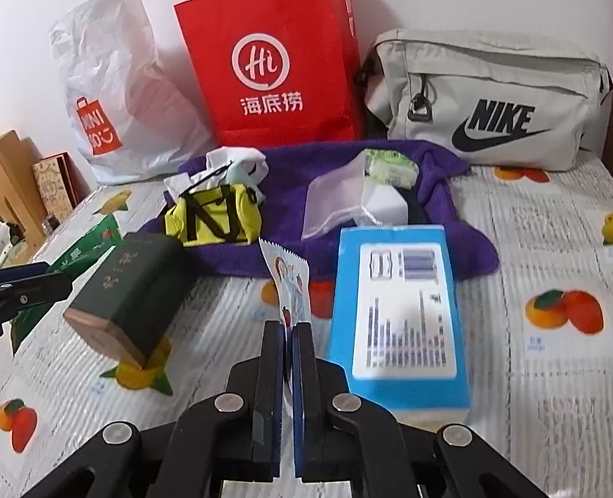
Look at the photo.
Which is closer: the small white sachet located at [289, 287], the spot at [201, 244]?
the small white sachet located at [289, 287]
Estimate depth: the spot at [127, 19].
387 millimetres
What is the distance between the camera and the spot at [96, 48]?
393 millimetres
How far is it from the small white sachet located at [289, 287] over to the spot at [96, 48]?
496 millimetres
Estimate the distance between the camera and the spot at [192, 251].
349 millimetres
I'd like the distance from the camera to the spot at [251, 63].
443 millimetres
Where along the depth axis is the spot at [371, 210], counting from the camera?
342 millimetres
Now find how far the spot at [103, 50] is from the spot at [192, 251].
344 millimetres
